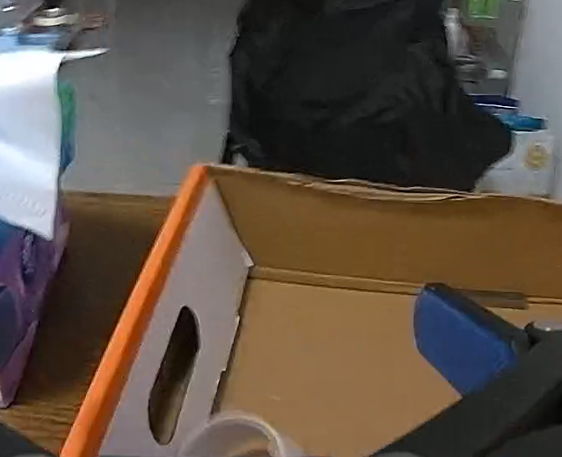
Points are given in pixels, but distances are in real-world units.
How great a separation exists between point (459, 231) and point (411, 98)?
1.050 meters

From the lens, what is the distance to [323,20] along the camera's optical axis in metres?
1.315

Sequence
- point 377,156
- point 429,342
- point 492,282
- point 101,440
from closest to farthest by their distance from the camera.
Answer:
1. point 429,342
2. point 101,440
3. point 492,282
4. point 377,156

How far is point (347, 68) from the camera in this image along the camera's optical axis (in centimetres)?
133.2

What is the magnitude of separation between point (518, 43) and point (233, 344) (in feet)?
5.783

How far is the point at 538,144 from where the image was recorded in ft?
5.036

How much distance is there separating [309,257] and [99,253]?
0.409ft

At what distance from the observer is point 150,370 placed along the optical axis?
0.736 ft

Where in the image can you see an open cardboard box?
[472,218]

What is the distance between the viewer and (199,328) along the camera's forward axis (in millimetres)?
275

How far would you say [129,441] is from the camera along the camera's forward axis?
0.657 feet

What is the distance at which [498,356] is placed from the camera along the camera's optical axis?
0.105 m

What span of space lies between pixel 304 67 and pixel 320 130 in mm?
143

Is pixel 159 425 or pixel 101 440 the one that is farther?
pixel 159 425

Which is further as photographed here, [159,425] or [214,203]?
[214,203]

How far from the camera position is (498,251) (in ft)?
1.075

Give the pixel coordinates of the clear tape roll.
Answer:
[233,439]

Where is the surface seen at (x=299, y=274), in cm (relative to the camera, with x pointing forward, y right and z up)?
(34.9, 1.0, -2.6)

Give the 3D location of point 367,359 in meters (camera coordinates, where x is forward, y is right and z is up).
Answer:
(0.310, 0.044, -0.067)
